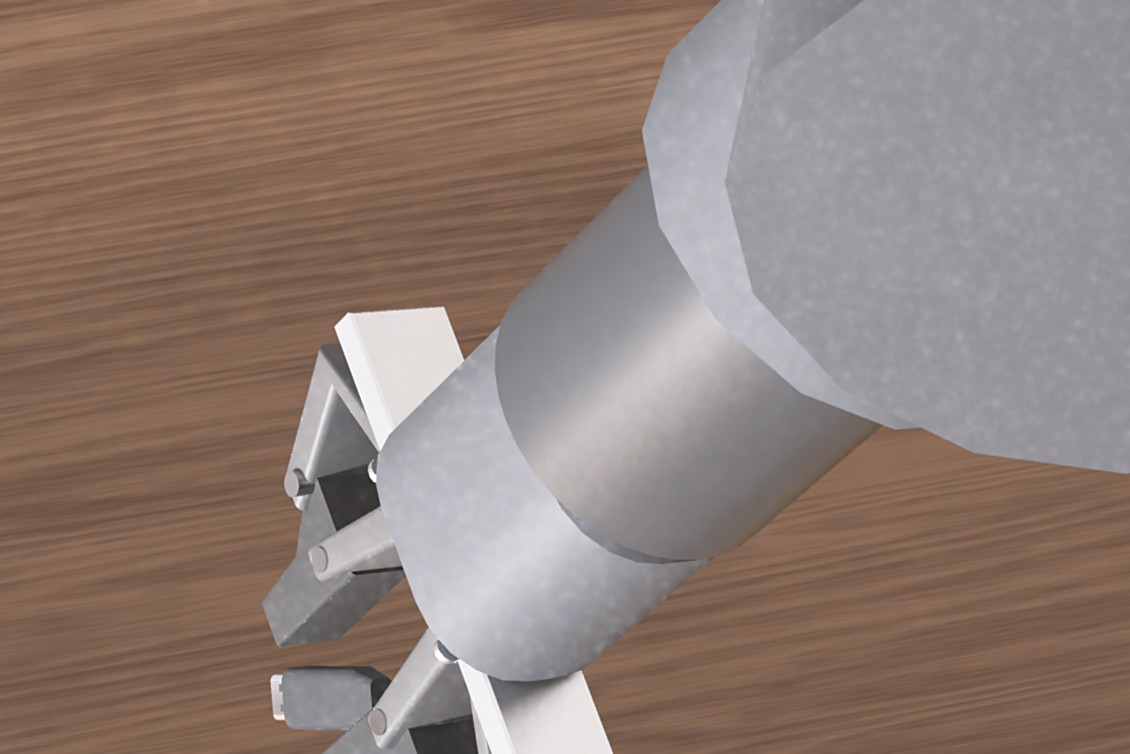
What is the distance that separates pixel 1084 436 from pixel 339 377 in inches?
7.56

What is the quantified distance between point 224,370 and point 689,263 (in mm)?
1605

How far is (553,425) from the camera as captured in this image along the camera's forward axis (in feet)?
2.58

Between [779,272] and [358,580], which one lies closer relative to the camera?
[779,272]

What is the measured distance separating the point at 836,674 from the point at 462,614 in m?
1.40

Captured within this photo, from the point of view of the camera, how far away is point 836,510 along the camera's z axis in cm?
227.7

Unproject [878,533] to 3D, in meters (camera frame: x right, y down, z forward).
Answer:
(0.144, 0.072, 2.267)

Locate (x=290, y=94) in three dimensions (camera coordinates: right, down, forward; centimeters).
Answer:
(-13.7, -14.0, 246.4)

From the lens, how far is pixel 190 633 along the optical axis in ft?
7.30

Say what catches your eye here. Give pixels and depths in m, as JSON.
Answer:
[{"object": "plug", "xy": [326, 696], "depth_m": 0.883}]

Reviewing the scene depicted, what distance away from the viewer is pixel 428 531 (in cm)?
82.7

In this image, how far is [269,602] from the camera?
89.0 centimetres

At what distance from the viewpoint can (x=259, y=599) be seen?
7.344 ft

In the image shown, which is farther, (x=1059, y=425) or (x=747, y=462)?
(x=747, y=462)

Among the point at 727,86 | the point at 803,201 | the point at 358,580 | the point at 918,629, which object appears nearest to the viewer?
the point at 803,201

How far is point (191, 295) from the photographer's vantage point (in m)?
2.37

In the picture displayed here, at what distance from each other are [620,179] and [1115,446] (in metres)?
1.72

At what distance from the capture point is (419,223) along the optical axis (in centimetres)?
240.3
